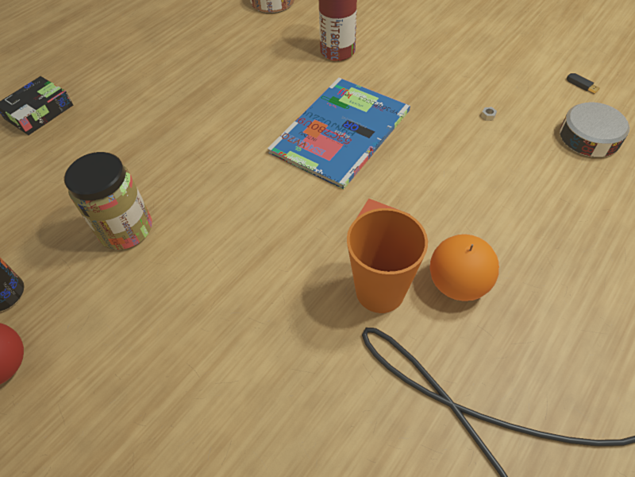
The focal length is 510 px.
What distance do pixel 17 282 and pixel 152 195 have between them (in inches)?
7.87

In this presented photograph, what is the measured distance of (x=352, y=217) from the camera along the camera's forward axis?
2.232 ft

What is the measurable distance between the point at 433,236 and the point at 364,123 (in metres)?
0.22

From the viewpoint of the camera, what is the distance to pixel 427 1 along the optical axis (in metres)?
0.97

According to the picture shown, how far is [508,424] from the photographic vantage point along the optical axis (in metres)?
0.51

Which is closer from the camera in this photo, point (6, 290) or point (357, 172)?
point (6, 290)

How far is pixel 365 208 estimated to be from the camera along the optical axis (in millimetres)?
684

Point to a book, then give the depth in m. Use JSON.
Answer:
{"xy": [339, 132], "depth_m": 0.761}

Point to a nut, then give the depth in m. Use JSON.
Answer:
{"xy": [488, 114], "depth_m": 0.773}

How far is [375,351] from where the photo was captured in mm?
563

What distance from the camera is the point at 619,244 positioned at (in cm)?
64.1

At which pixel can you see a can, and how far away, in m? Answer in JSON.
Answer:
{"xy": [594, 129], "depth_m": 0.710}

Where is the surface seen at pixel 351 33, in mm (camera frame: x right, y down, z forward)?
(56, -336, 839)

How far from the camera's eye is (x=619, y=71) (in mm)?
836

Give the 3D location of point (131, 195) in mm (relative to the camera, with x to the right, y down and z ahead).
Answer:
(-223, -51, 612)

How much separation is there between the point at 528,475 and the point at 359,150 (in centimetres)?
45.5

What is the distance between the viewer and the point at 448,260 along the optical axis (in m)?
0.56

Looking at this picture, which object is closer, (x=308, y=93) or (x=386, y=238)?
(x=386, y=238)

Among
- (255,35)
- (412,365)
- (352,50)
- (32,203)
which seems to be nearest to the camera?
(412,365)

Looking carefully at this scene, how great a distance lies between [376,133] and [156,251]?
0.36 meters
